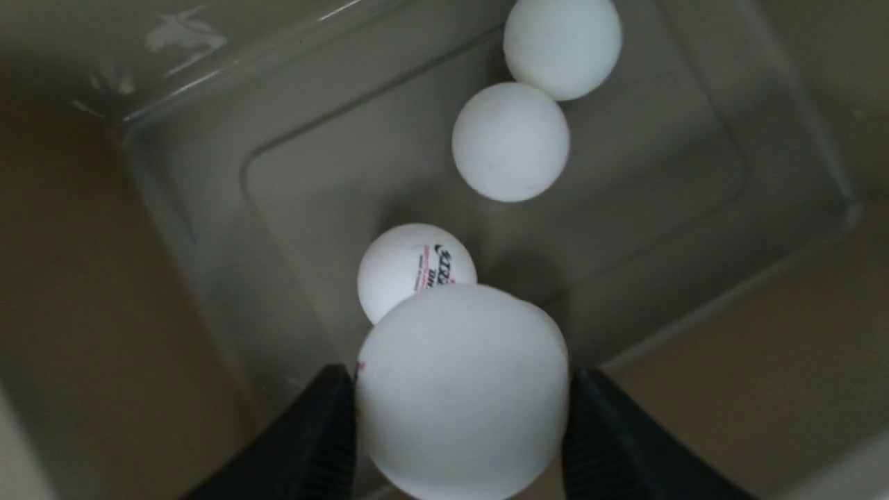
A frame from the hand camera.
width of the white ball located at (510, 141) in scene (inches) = 1.5
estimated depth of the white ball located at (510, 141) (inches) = 8.1
